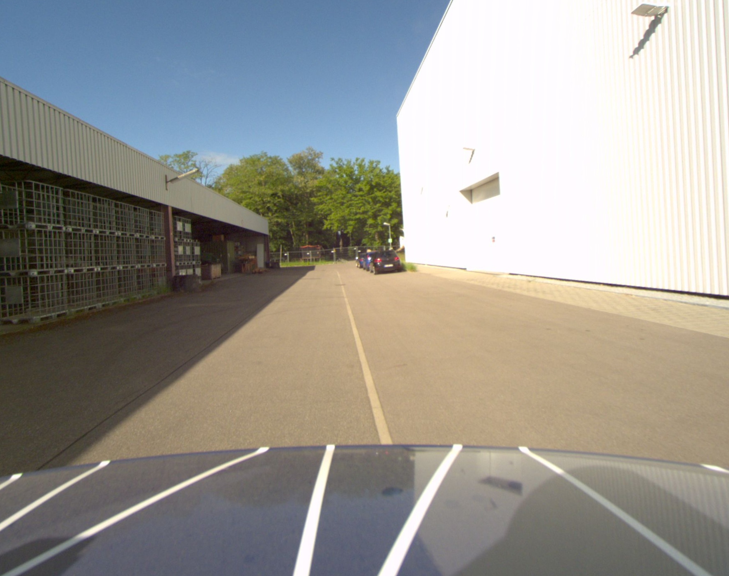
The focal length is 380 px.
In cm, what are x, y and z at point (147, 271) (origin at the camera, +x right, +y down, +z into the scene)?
(-1016, -76, 1654)

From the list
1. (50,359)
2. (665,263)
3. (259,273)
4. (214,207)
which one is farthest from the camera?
(259,273)

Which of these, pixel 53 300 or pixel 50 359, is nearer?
pixel 50 359

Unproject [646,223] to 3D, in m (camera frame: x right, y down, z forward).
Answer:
(6.26, -1.48, 8.98)

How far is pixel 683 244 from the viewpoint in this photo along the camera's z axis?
8.20 m

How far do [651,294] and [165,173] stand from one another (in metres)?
17.2

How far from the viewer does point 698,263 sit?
796cm

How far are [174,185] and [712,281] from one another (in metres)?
18.2

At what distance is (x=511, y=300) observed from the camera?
10411 millimetres

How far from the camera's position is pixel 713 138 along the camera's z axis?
288 inches

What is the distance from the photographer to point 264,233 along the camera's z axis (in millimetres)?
42124

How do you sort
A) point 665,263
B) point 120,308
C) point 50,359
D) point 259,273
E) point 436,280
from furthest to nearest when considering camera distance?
point 259,273 > point 436,280 > point 120,308 > point 665,263 > point 50,359

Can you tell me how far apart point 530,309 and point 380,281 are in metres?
11.0

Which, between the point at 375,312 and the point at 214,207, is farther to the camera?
the point at 214,207

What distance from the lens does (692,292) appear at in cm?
815

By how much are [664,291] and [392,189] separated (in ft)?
169

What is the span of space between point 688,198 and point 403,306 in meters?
6.45

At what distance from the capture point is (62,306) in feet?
34.6

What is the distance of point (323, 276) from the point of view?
1013 inches

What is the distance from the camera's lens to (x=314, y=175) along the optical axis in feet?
194

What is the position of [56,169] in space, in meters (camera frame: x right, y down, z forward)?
(-8.15, -3.10, 8.96)

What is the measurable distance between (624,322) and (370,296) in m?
8.02

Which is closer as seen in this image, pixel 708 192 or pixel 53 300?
pixel 708 192
